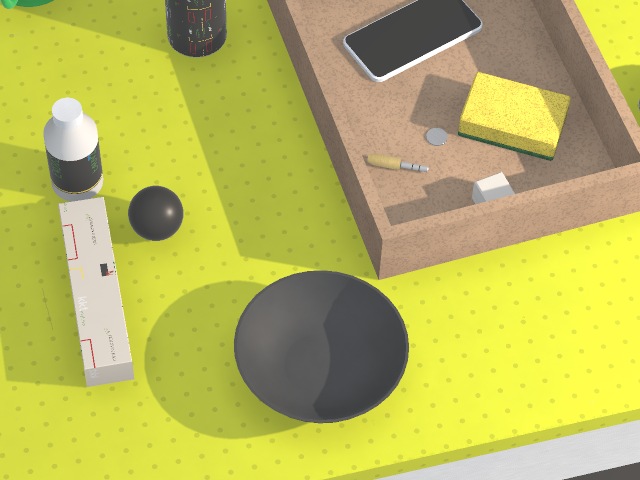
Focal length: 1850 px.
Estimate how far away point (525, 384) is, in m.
1.829
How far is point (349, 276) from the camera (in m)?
1.840
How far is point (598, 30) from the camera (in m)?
2.079
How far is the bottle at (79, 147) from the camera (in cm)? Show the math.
Actual size ≈ 5.4 cm
Opposite edges: (46, 153), (98, 145)
Apparent size = sqrt((98 - 46)^2 + (153 - 145)^2) = 53 px
Distance from the camera = focal length * actual size / apparent size = 1850 * 5.4 / 53 = 188.5 cm
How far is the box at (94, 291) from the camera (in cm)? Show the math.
Actual size ≈ 4.5 cm
Opposite edges: (72, 295), (118, 287)
Apparent size = sqrt((118 - 72)^2 + (295 - 287)^2) = 47 px
Distance from the camera = focal length * actual size / apparent size = 1850 * 4.5 / 47 = 177.1 cm
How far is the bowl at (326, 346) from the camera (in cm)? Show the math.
Actual size ≈ 16.9 cm
Opposite edges: (234, 346), (408, 346)
Apparent size = 408 - 234 = 174 px
Distance from the camera = focal length * actual size / apparent size = 1850 * 16.9 / 174 = 179.7 cm
